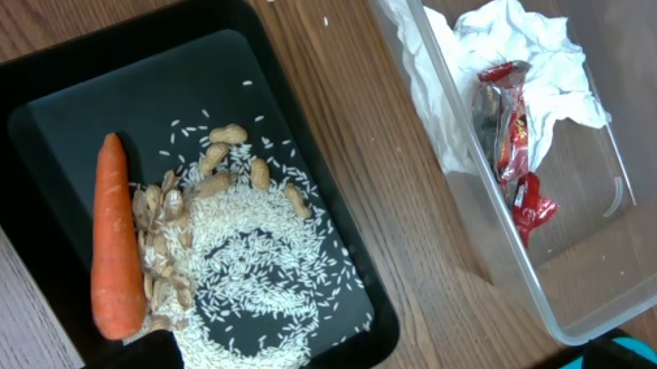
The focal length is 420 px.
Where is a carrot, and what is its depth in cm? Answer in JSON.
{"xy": [119, 302], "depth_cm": 26.8}
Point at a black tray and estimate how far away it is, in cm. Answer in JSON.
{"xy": [35, 189], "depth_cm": 27.5}
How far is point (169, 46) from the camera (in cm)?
28.9
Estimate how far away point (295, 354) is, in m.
0.321
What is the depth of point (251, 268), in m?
0.311
